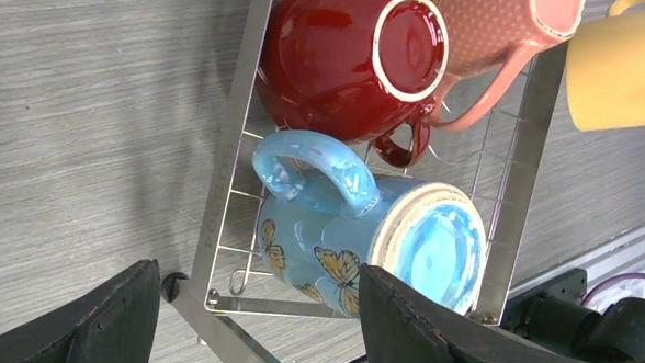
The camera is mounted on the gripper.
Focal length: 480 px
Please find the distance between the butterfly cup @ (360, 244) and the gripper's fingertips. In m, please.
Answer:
0.094 m
